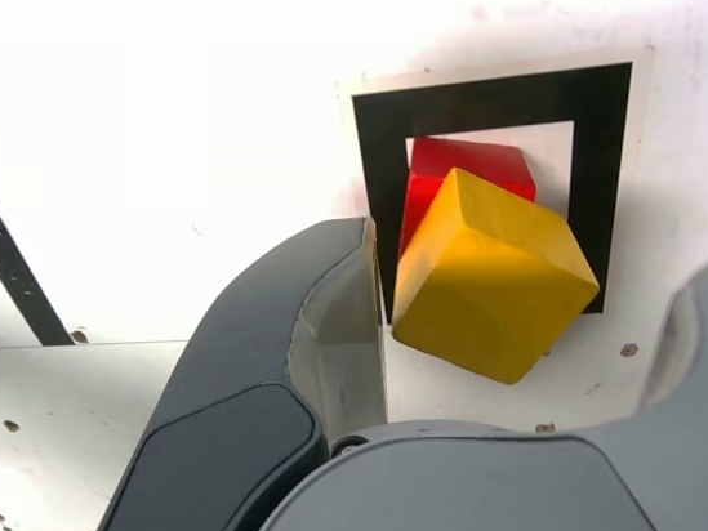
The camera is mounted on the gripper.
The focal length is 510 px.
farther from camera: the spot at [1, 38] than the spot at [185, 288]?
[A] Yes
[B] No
B
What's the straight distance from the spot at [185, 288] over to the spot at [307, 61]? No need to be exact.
5 inches
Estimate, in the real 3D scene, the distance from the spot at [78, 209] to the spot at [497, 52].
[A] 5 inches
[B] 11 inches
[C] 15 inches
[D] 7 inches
D
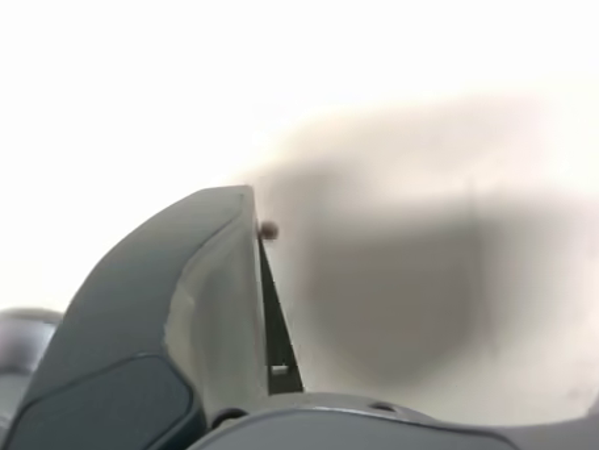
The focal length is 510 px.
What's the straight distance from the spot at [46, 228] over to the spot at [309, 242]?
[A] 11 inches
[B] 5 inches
B
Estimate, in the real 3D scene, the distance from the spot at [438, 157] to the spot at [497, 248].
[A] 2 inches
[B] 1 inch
A
